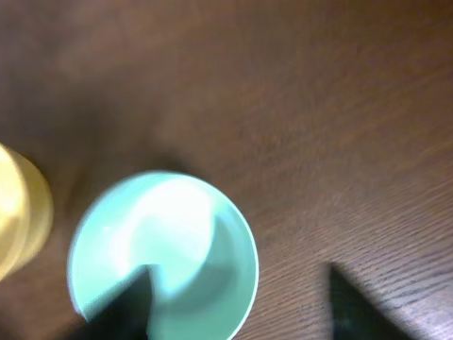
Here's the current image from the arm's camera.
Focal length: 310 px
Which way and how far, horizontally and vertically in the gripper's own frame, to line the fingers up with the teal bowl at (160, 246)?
Left: 5.7 cm; down: 8.3 cm.

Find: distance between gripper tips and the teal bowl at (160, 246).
About 15.5 cm.

